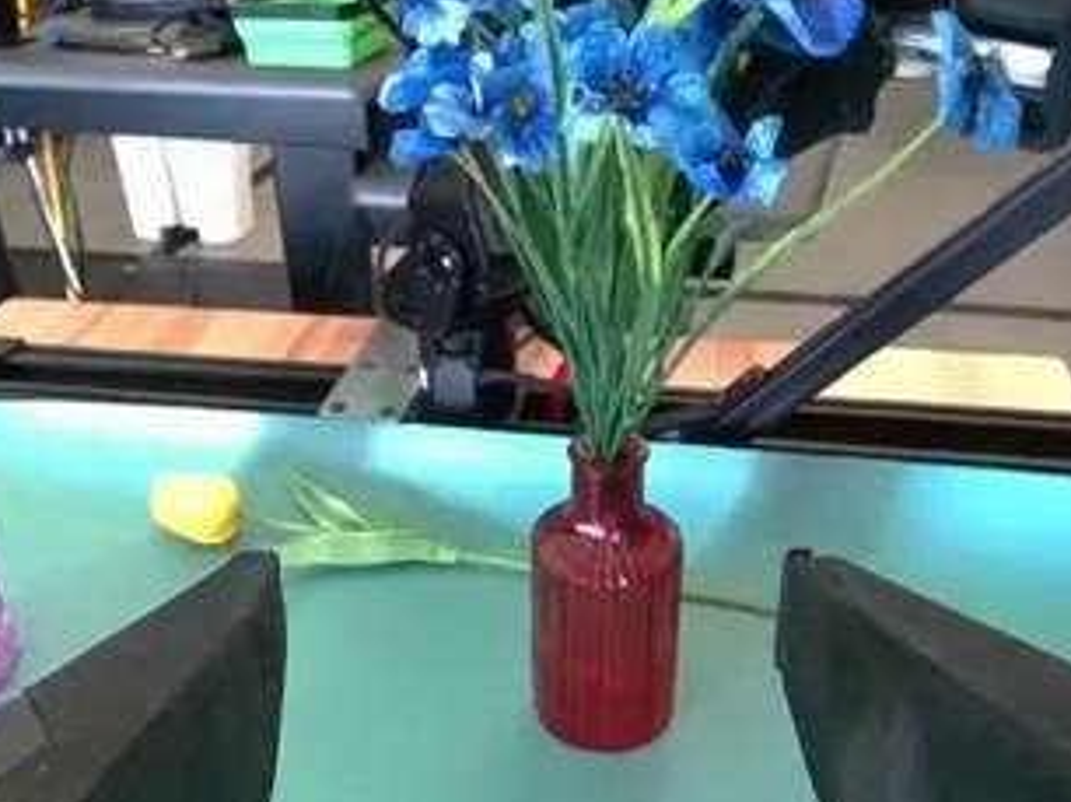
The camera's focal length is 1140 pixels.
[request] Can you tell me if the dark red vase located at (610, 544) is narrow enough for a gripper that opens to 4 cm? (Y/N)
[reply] N
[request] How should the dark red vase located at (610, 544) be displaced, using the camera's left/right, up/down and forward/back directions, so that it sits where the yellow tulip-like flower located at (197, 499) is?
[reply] 18.6 cm left, 0.3 cm up, 16.2 cm forward
